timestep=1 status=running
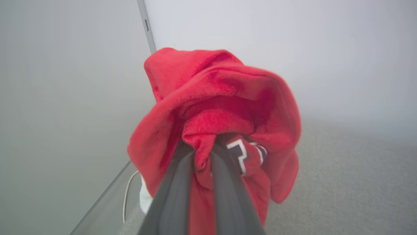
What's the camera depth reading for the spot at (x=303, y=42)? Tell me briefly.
Estimated at 40 centimetres.
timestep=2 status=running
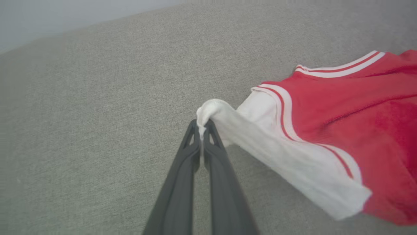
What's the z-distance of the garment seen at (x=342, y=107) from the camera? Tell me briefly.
17 centimetres or so.
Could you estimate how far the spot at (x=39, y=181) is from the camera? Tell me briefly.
Estimated at 16 centimetres.
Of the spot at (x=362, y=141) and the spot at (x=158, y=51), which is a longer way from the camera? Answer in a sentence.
The spot at (x=158, y=51) is further.
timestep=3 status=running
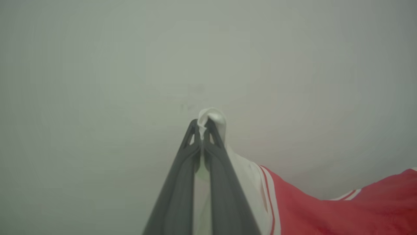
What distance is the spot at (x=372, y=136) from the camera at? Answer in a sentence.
It's 30 centimetres away.
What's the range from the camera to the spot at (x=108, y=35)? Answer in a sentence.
That's 21 centimetres.
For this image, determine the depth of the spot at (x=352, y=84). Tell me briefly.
Roughly 26 centimetres.
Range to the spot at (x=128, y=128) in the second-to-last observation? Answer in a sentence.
I'd estimate 18 centimetres.
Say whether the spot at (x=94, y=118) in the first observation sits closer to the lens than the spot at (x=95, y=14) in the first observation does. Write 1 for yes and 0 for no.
0
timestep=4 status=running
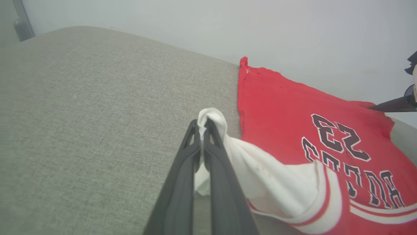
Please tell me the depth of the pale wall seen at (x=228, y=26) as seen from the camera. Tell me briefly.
Depth: 49 centimetres.
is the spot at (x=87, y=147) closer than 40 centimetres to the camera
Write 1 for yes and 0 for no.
1
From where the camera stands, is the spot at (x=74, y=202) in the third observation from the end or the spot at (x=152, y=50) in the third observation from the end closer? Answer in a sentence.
The closer one is the spot at (x=74, y=202) in the third observation from the end.
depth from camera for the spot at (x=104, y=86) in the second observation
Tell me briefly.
21 centimetres from the camera.
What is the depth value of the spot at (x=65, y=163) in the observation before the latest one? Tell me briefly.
26 centimetres from the camera.
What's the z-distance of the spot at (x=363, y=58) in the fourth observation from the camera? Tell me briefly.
Roughly 50 centimetres from the viewpoint.
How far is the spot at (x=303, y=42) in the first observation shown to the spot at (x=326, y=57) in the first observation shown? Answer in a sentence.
They're about 7 centimetres apart.
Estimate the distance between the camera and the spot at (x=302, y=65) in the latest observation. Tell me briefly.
About 54 centimetres from the camera.
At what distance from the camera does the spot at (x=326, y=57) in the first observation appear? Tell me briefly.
Somewhere near 39 centimetres.
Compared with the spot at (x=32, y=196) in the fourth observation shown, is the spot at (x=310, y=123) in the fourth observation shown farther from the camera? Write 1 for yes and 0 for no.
1
